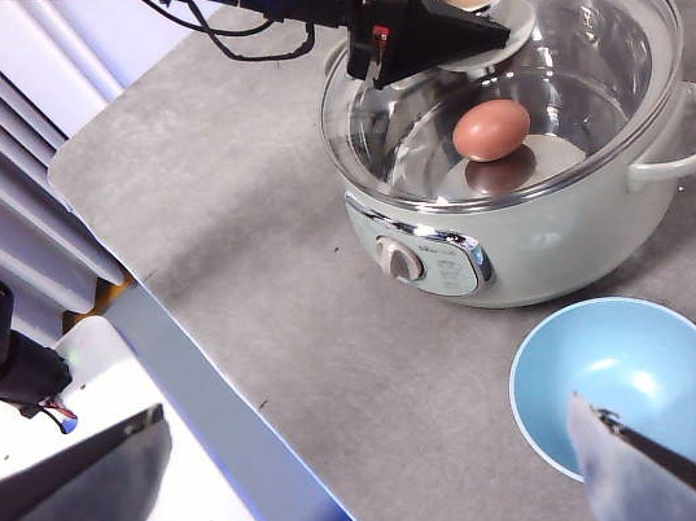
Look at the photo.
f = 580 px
Side of the lid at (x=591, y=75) with respect to the end effector: left or right?
right
What's the left-right and up-down distance between where the gripper is pointing and the egg at (x=493, y=127) (cm)? No need to be exact.
right 8, up 4
Looking through the gripper camera, what's the vertical distance between the gripper's aim line and the lid (cm)? No need to be exact.
up 7
how far r the fingers from the bowl at (x=626, y=353)
In cm, please. No need to be exact. Digits only.
30
How far in the gripper's pointing direction does the egg at (x=493, y=127) lie beyond the fingertips (cm)? No need to be exact. Digits only.
32
